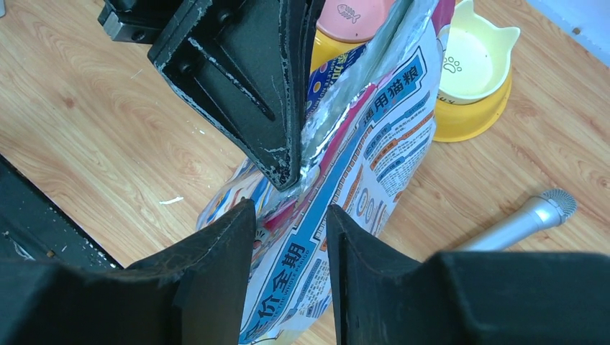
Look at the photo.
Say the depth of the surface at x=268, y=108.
about 0.142 meters
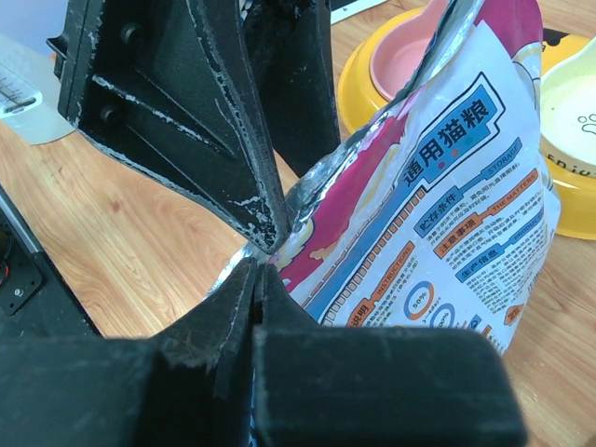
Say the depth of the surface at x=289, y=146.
about 0.180 meters
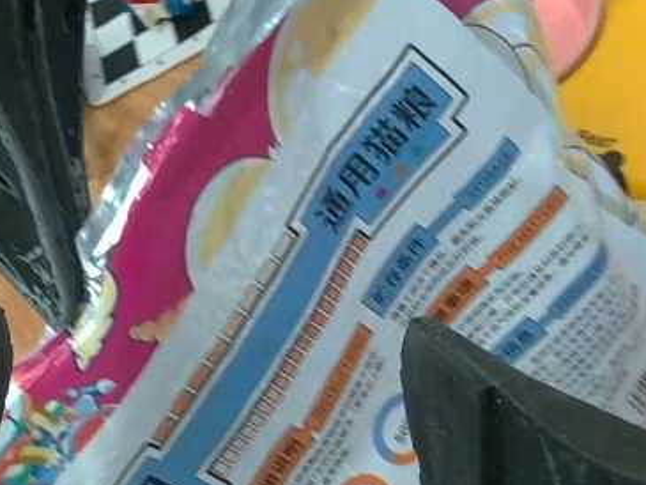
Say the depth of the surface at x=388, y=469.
about 0.255 meters
